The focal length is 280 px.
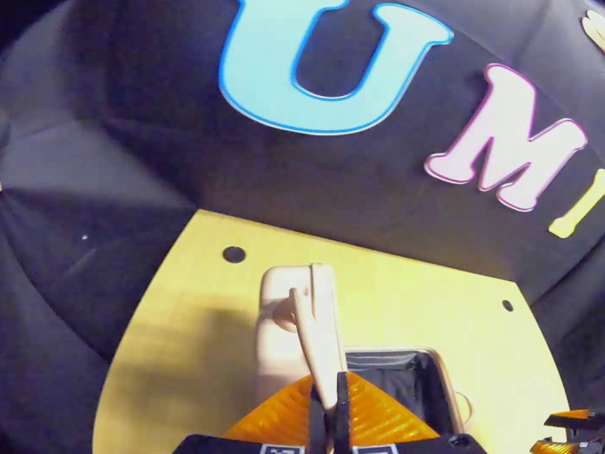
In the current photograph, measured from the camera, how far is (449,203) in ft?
1.780

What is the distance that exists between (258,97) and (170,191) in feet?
1.103

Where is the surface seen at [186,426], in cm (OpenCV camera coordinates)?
(-18.9, 33.0, 27.9)

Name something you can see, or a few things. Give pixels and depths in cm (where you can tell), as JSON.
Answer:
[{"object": "table", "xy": [186, 338], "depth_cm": 40.8}, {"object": "suitcase lid handle", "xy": [307, 322]}]

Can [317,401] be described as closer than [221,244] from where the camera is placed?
Yes

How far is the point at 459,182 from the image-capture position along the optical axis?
1.617ft

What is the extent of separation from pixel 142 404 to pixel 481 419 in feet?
2.114

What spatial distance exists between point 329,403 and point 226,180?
53.2 cm

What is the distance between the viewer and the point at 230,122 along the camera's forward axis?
0.450 metres

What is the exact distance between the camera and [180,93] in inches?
15.93

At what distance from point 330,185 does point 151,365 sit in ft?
1.672

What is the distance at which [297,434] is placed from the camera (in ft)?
0.238

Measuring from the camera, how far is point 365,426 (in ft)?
0.249

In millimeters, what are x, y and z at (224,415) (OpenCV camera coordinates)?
(-130, 319, 313)

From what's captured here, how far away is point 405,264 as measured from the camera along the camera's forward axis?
27.65 inches

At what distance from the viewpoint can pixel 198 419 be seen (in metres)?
0.295

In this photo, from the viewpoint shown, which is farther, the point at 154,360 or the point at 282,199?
the point at 282,199

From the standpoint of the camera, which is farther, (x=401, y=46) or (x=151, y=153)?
(x=151, y=153)
